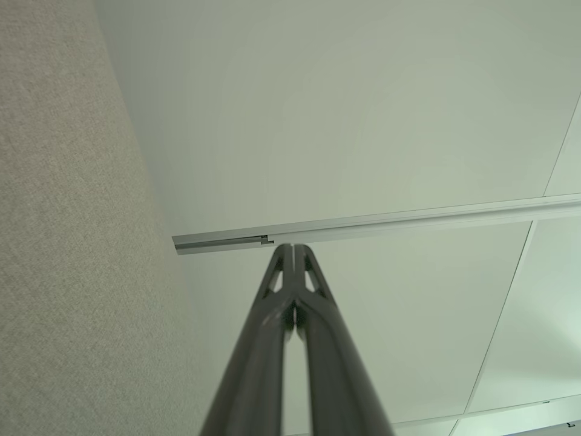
The point at (286,217) or the point at (417,321): which one is farther away from the camera? The point at (417,321) lies farther out.
The point at (341,137) or the point at (72,111): which one is farther away from the camera? The point at (341,137) lies farther out.
Depth to the point at (291,181), please. It's roughly 70.5 cm from the lens.
Checking: how far is the point at (449,117) from my camera right now? Maybe 65.1 cm.
Would you say the point at (492,94) lies more than 40 cm from where the camera is? (Y/N) Y.
